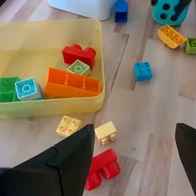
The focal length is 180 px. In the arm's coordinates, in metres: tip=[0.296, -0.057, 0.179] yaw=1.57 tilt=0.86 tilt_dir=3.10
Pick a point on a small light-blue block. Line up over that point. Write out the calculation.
Small light-blue block: at (142, 70)
Going straight down, the gripper lands at: (122, 171)
Offset right in the picture ~ 0.040 m
Offset up in the picture ~ 0.184 m
Picture right, in the arm's axes = (cos(yaw), sin(yaw)) = (cos(1.57), sin(1.57)) = (0.001, 1.000)
Picture up, in the arm's axes = (-sin(yaw), cos(yaw)) = (-1.000, 0.001)
Move = offset right * picture right + offset up * picture up = 0.040 * (0.001, 1.000) + 0.184 * (-1.000, 0.001) = (-0.184, 0.040) m
New position = tip + move = (0.296, -0.057) + (-0.184, 0.040) = (0.112, -0.017) m
Length of the move = sqrt((-0.184)**2 + 0.040**2) = 0.188 m
Lined up already (within 0.02 m)? 0.188 >= 0.02, so no
